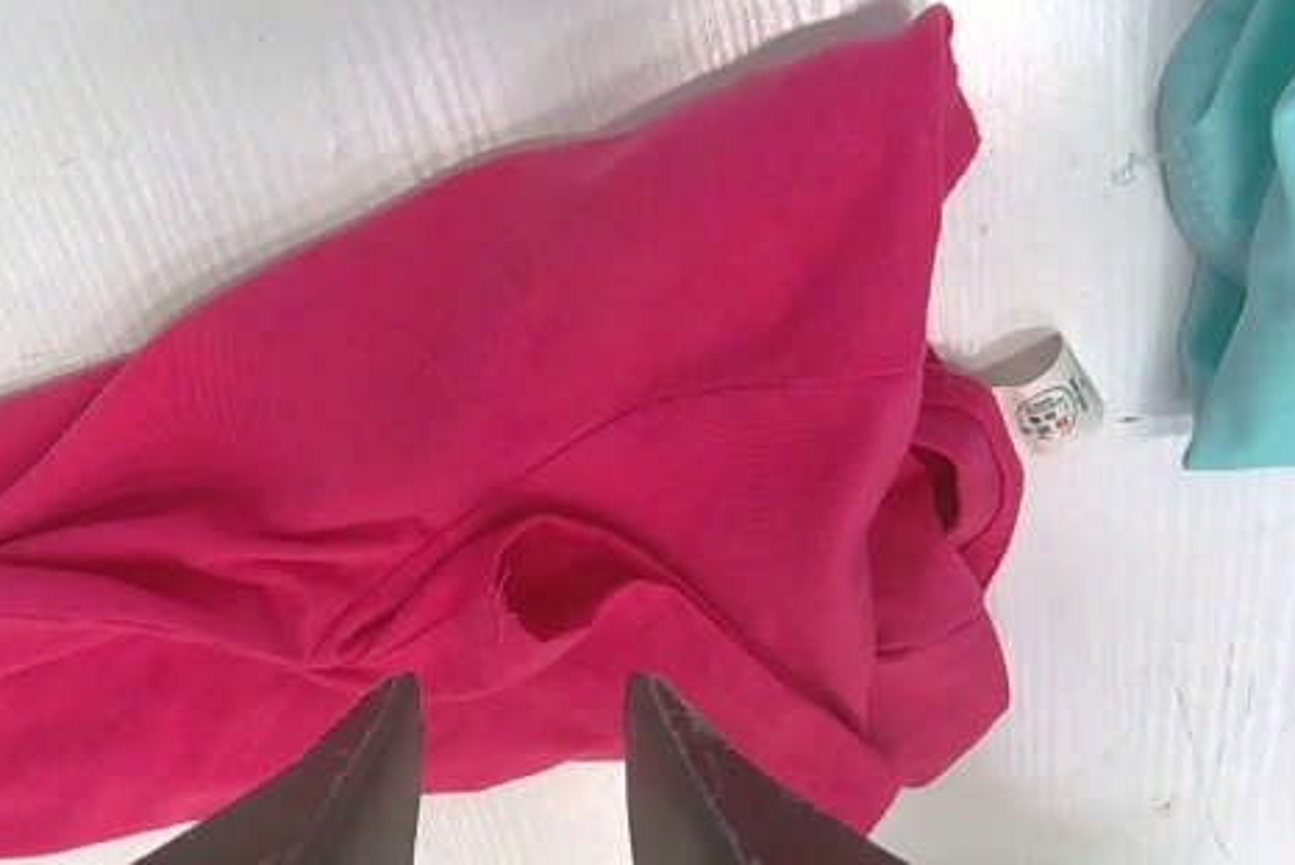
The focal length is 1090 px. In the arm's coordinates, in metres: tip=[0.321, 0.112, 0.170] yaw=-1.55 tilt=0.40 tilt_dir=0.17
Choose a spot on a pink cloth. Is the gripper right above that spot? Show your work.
Pink cloth: pixel (601, 413)
Where the gripper would land: (556, 398)
Offset right in the picture ~ 0.011 m
Offset up in the picture ~ -0.005 m
Picture right, in the arm's axes = (cos(yaw), sin(yaw)) = (cos(-1.55), sin(-1.55)) = (0.021, -1.000)
Picture up, in the arm's axes = (-sin(yaw), cos(yaw)) = (1.000, 0.021)
Move = offset right * picture right + offset up * picture up = 0.011 * (0.021, -1.000) + (-0.005) * (1.000, 0.021) = (-0.005, -0.011) m
New position = tip + move = (0.321, 0.112) + (-0.005, -0.011) = (0.316, 0.101) m
Distance to move = sqrt((-0.005)**2 + (-0.011)**2) = 0.012 m
Lined up (within 0.02 m)? 0.012 < 0.02, so yes
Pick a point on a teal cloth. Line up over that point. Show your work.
Teal cloth: pixel (1288, 87)
Where the gripper would land: (556, 398)
Offset right in the picture ~ 0.143 m
Offset up in the picture ~ 0.070 m
Picture right, in the arm's axes = (cos(yaw), sin(yaw)) = (cos(-1.55), sin(-1.55)) = (0.021, -1.000)
Picture up, in the arm's axes = (-sin(yaw), cos(yaw)) = (1.000, 0.021)
Move = offset right * picture right + offset up * picture up = 0.143 * (0.021, -1.000) + 0.070 * (1.000, 0.021) = (0.073, -0.142) m
New position = tip + move = (0.321, 0.112) + (0.073, -0.142) = (0.394, -0.030) m
Distance to move = sqrt(0.073**2 + (-0.142)**2) = 0.160 m
Lined up before moving (within 0.02 m)? 0.160 >= 0.02, so no
